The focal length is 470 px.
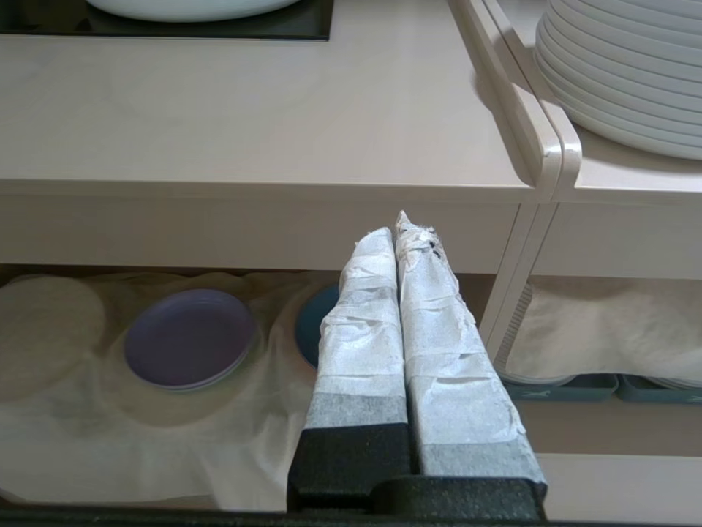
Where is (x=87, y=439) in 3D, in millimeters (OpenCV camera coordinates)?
(-372, 248, 662)

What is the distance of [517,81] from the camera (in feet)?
1.33

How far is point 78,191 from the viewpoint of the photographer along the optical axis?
34.8 cm

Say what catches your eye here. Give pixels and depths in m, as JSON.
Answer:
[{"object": "purple plate", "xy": [190, 337], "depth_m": 0.743}]

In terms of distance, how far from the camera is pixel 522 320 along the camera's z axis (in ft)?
2.02

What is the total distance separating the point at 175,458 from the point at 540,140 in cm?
63.8

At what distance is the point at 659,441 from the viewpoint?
0.70 meters

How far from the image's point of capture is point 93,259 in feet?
1.35

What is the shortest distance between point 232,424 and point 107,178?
42.4 centimetres

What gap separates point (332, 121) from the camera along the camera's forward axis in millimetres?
400

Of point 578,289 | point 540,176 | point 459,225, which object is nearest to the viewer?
point 540,176

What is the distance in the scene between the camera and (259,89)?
1.434 ft

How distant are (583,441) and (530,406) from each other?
3.46 inches

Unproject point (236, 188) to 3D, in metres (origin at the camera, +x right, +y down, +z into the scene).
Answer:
(-0.084, -0.055, 0.345)

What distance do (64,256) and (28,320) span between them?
46.5 cm

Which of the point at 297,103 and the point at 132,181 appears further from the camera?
the point at 297,103

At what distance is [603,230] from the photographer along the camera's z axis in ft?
1.25
